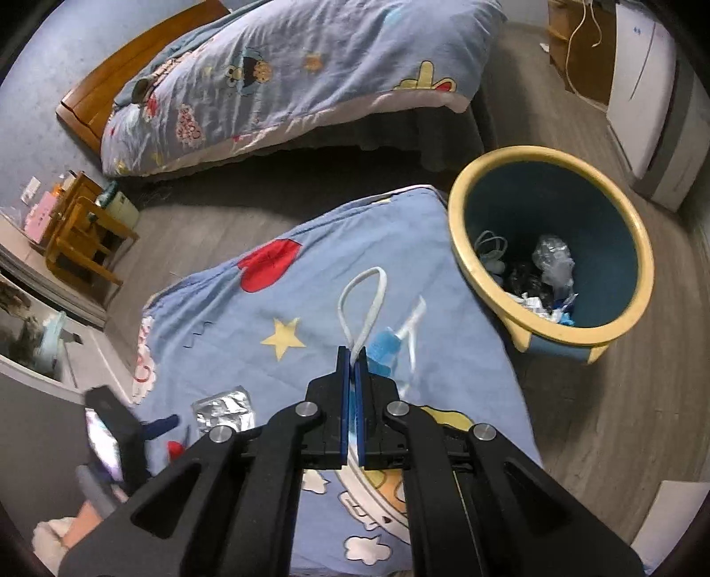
Q1. Guess how far the spot at 276,172 is from the lens.
A1. 83.7 cm.

Q2. How far would I have to move to get from the spot at 206,412 to the spot at 125,353 in a straight line?
A2. 81.8 cm.

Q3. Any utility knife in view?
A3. Nope.

